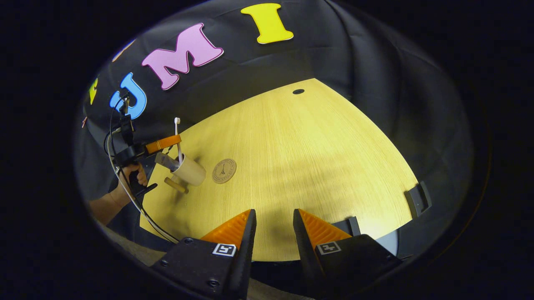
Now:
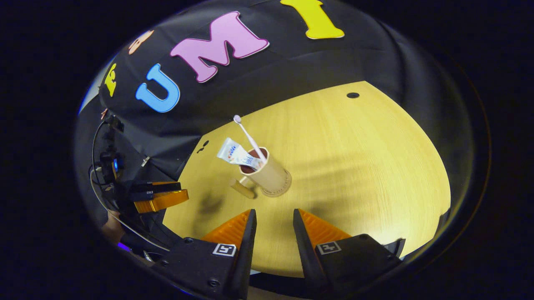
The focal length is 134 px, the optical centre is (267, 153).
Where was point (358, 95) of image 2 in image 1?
[303, 91]
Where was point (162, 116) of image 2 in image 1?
[130, 124]
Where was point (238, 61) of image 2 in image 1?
[197, 69]
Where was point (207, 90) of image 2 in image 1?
[169, 97]
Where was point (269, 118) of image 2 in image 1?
[223, 119]
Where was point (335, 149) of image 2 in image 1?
[275, 139]
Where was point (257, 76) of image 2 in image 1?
[212, 82]
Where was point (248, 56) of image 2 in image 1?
[205, 64]
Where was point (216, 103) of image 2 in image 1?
[177, 108]
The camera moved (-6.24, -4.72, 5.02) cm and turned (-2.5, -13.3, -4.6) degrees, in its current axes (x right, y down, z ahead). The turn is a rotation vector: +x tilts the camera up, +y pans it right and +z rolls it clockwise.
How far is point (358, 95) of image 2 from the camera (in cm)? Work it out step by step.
Same point in image 1: (303, 91)
Lens distortion: too large to triangulate
Estimated depth: about 39.5 cm
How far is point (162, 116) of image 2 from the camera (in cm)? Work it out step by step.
Same point in image 1: (130, 124)
Lens distortion: too large to triangulate
Estimated depth: about 64.7 cm
